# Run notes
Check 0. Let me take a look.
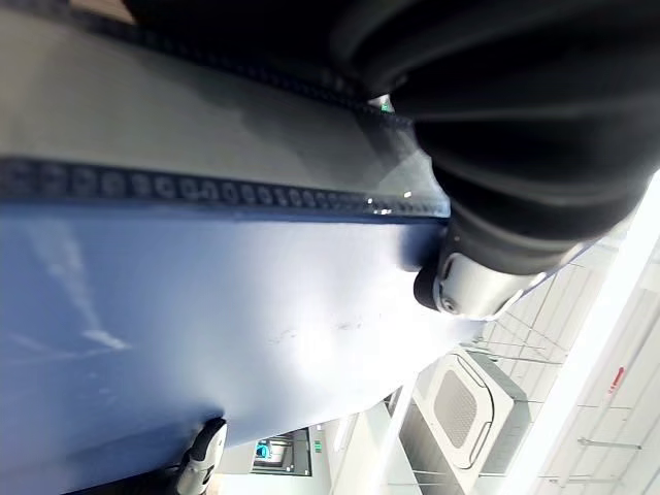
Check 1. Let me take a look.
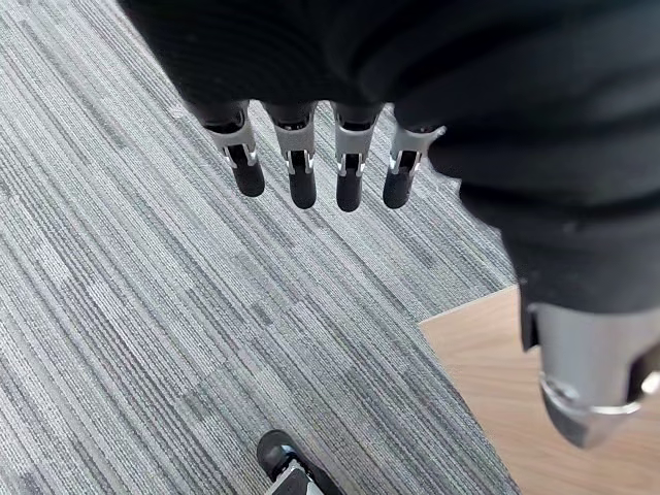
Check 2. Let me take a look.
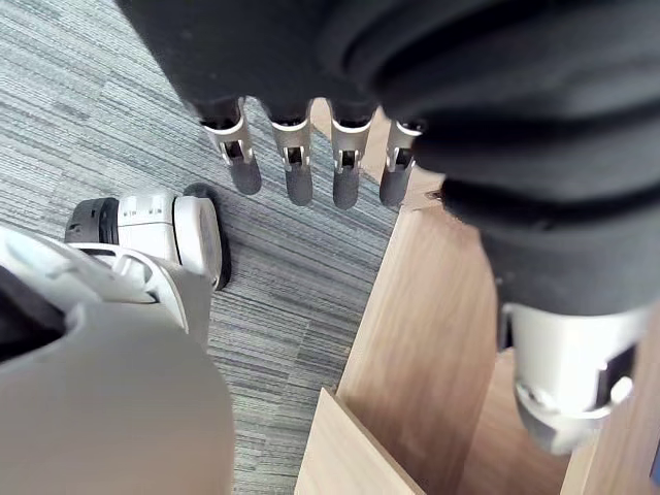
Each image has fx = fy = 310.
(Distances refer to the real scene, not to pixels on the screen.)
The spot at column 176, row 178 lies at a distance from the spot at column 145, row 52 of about 208 mm.
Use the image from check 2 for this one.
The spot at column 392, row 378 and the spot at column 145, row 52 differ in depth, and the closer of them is the spot at column 145, row 52.
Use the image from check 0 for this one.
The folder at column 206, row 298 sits 74 mm from the camera.
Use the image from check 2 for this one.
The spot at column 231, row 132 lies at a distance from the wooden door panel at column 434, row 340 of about 663 mm.
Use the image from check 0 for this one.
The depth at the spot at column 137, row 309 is 70 mm.
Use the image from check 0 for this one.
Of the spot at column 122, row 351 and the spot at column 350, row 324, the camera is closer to the spot at column 122, row 351.
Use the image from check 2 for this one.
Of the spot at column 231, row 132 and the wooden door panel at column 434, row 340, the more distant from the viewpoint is the wooden door panel at column 434, row 340.
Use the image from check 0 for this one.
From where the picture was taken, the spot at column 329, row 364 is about 132 mm away.
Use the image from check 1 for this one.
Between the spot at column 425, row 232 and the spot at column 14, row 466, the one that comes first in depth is the spot at column 14, row 466.
